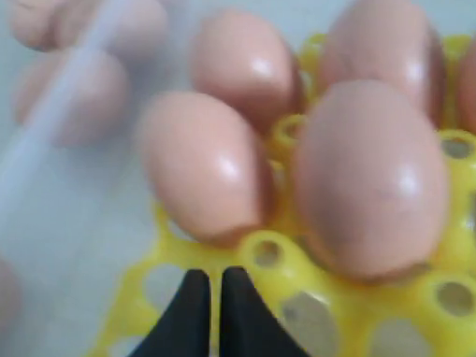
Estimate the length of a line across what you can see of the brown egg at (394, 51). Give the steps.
Actual size ≈ 4.1 cm
Edge pixels: (329, 31), (444, 67)
Apparent size = √((444 - 329)² + (67 - 31)²) = 121 px
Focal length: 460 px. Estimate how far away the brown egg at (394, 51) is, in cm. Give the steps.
Depth = focal length × actual size / apparent size = 460 × 4.1 / 121 = 15.6 cm
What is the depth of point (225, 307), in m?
0.096
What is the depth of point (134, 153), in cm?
24.5
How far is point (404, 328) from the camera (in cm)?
12.4
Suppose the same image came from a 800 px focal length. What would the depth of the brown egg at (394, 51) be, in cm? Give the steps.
Depth = focal length × actual size / apparent size = 800 × 4.1 / 121 = 27.1 cm
